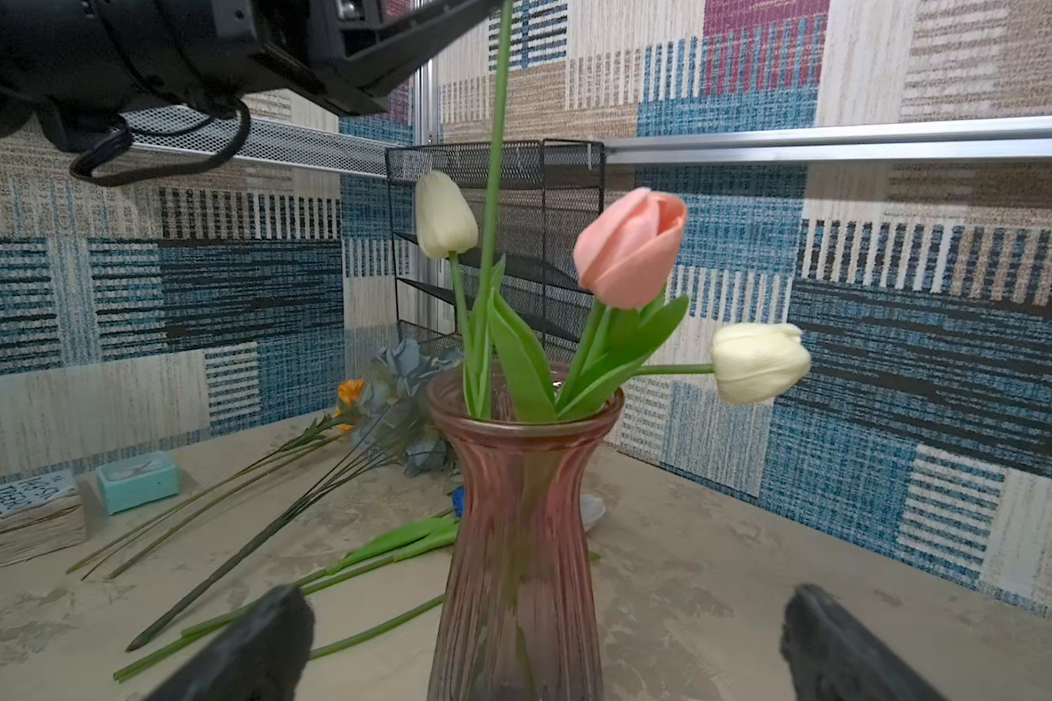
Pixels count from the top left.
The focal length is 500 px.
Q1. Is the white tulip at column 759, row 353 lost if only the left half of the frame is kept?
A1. Yes.

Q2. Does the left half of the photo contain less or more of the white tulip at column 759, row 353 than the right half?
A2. Less.

